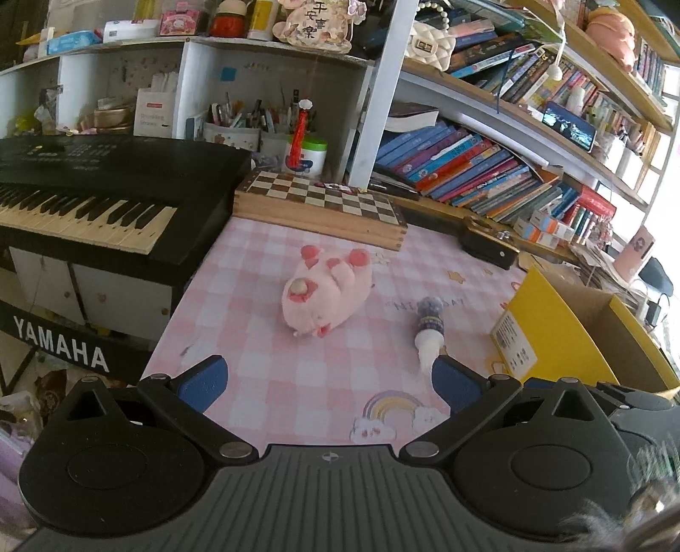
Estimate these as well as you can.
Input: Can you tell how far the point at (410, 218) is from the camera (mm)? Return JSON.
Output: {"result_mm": 673}
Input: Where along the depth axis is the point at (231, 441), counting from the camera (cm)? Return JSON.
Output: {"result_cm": 6.3}
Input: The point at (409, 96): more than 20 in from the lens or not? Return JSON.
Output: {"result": true}
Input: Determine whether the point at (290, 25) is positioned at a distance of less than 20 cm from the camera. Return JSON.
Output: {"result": false}
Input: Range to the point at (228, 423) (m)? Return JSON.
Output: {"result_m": 0.224}
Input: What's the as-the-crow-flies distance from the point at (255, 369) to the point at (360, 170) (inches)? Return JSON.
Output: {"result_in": 18.0}
